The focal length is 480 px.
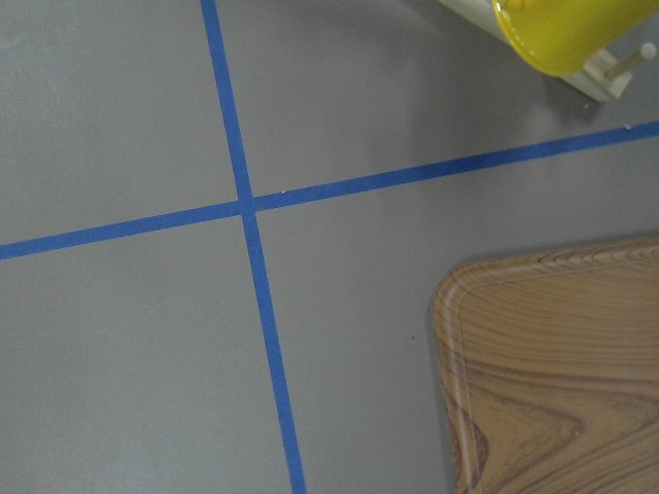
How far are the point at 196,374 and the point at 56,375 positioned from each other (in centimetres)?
10.0

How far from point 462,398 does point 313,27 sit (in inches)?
10.65

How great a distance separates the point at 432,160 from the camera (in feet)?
1.07

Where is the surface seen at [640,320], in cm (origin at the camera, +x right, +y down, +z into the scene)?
(20.4, 4.7, 31.3)

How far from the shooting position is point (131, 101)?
0.33m

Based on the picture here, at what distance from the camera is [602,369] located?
0.31m

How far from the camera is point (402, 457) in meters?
0.33

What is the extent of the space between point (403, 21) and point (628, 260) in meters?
0.22

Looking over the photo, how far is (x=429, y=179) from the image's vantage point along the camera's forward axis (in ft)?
1.07

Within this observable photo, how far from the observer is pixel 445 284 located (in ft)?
1.06

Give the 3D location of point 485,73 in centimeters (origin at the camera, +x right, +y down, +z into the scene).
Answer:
(10.5, -11.8, 32.2)

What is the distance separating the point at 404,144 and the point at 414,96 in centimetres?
3.3

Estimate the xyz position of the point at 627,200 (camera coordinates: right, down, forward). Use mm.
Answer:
(203, -33, 325)

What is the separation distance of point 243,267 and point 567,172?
0.759 feet

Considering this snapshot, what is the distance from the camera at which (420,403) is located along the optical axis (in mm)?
332

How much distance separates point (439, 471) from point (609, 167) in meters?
0.24

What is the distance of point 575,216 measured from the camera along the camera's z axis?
0.33m

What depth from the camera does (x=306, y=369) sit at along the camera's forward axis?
33.3 cm
